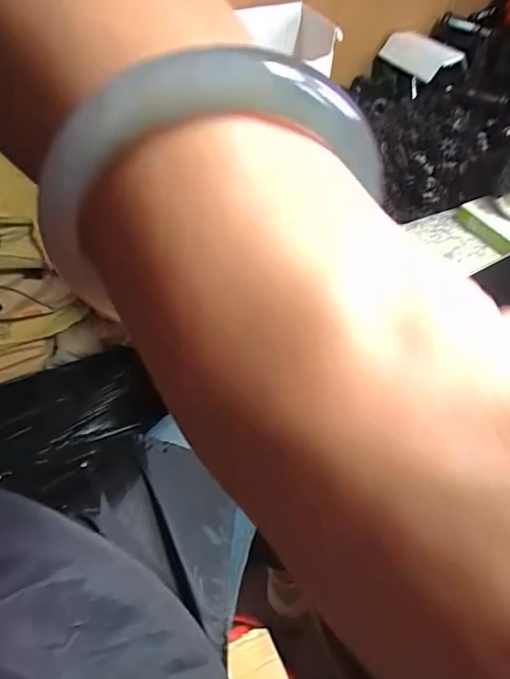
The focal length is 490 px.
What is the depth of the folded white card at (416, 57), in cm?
56.1
